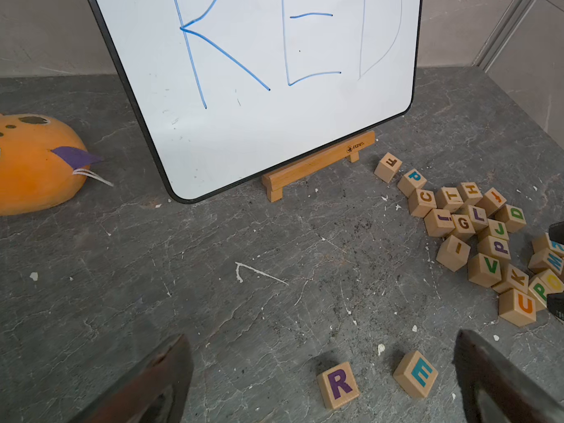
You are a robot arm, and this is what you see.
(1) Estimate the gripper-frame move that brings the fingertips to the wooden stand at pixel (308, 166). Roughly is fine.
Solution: It's 2 centimetres left, 5 centimetres down and 29 centimetres forward in the gripper's frame.
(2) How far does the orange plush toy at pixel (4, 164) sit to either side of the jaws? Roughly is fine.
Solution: Roughly 30 centimetres left.
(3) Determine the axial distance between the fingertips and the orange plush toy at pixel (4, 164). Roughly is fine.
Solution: Estimated 18 centimetres.
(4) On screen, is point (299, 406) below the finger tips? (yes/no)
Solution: Yes.
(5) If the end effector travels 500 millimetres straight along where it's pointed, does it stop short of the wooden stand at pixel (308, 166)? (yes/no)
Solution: no
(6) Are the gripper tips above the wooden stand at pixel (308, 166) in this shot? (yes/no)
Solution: No.
